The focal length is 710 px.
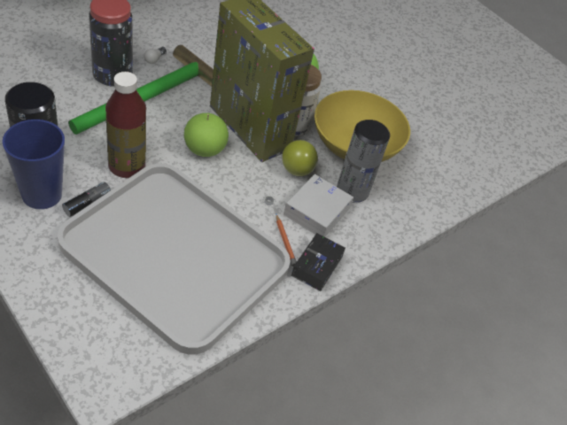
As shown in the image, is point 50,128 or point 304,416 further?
point 304,416

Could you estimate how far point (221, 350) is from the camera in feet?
3.005

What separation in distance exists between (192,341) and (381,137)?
15.39 inches

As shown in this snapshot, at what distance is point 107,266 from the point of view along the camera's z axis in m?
0.969

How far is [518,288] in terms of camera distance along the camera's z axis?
6.298 ft

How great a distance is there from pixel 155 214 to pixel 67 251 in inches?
5.52

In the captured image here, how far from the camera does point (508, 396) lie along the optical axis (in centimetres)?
169.9

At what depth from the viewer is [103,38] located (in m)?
1.129

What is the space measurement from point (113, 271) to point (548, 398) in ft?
3.937

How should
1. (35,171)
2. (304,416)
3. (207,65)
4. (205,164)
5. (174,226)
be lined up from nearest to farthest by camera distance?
(35,171), (174,226), (205,164), (207,65), (304,416)

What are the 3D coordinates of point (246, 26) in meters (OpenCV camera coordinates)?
(-0.053, -0.269, 1.030)

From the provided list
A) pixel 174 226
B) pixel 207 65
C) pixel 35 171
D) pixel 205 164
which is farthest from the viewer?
pixel 207 65

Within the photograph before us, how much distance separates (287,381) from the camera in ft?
5.366

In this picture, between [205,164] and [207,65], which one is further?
[207,65]

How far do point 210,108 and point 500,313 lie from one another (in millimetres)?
1040

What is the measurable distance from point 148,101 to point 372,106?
15.00 inches

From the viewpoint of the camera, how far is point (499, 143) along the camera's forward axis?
1.267m

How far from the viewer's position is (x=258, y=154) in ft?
3.750

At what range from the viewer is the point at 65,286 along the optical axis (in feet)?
3.089

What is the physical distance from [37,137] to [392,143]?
22.13 inches

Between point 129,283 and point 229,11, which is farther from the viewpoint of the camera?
point 229,11

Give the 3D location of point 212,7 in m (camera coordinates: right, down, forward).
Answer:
(-0.140, -0.402, 1.402)

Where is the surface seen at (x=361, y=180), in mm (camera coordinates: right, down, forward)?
(118, -49, 1076)
